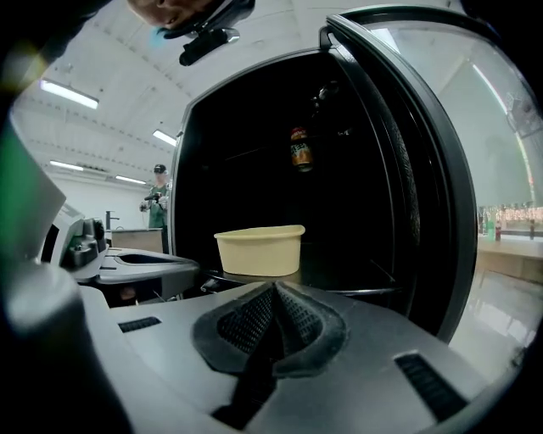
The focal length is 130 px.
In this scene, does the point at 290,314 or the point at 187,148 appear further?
the point at 187,148

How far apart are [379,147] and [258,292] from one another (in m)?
0.191

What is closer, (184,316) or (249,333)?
(184,316)

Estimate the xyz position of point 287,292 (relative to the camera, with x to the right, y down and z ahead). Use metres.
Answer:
(0.010, 0.057, 0.088)

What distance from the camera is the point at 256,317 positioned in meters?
0.076

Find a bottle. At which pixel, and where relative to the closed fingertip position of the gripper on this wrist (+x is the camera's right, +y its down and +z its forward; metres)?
[299,150], offset (0.075, -0.232, 0.207)

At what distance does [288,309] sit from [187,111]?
1.441ft

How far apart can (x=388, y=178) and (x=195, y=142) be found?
1.182 feet

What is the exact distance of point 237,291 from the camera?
0.081 meters

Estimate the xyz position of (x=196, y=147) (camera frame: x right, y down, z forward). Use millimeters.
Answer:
(-178, -164, 248)

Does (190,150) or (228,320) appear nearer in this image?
(228,320)

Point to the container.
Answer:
(259, 250)

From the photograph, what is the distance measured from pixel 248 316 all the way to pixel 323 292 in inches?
2.14

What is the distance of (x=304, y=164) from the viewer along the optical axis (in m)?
0.317

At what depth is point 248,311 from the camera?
6.9 centimetres

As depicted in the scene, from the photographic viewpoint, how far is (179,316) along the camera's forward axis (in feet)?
0.148

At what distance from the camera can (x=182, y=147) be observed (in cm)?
21.7

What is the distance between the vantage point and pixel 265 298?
0.295 feet

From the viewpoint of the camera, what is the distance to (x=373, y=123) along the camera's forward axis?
0.108 metres
